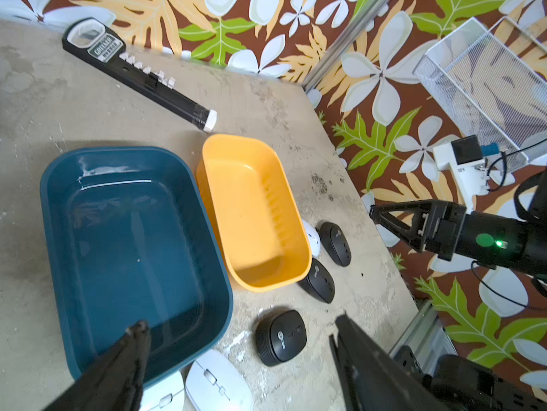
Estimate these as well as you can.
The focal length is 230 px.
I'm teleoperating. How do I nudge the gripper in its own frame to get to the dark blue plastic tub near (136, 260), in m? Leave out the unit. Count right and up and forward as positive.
(-0.144, -0.112, 0.174)
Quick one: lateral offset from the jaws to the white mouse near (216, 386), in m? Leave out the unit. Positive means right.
-0.036
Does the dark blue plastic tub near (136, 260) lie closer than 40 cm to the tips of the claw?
yes
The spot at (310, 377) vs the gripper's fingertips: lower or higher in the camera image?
lower
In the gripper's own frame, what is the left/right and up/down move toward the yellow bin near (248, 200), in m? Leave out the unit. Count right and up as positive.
(0.002, -0.109)
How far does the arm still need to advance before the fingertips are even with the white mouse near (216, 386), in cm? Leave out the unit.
8.7
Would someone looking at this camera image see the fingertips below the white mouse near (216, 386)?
no
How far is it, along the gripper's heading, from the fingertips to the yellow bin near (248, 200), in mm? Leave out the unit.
332
